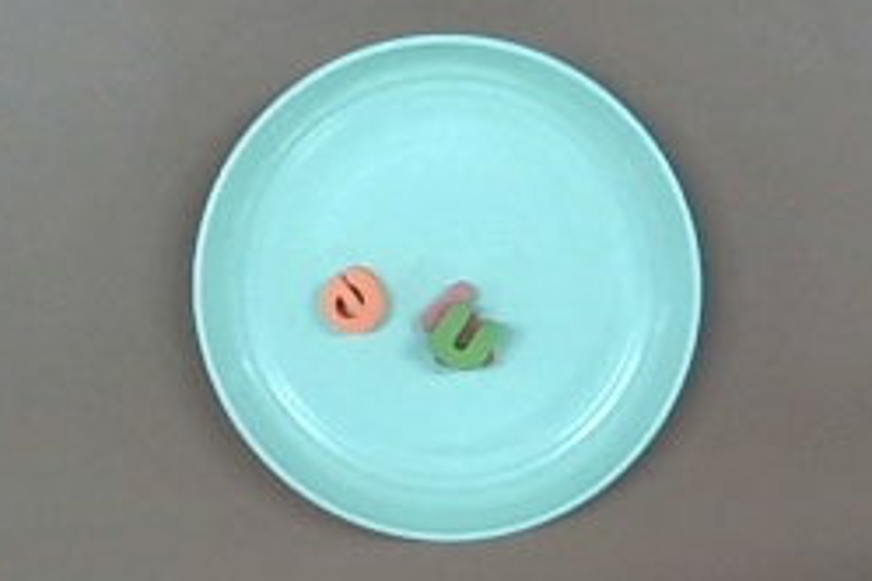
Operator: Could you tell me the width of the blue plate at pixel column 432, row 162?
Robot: 19.7 centimeters or so.
